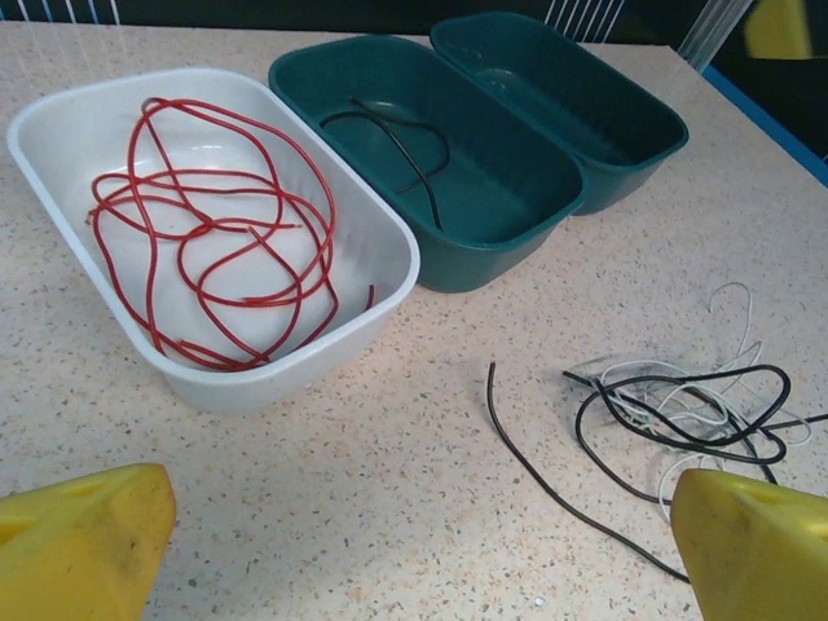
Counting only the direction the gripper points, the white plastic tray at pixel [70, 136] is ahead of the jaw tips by 265mm.
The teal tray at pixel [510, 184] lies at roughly 440mm from the camera.
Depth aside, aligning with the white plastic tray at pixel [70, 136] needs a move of 227mm to the left and 26mm up.
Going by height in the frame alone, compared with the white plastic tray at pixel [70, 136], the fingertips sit lower.
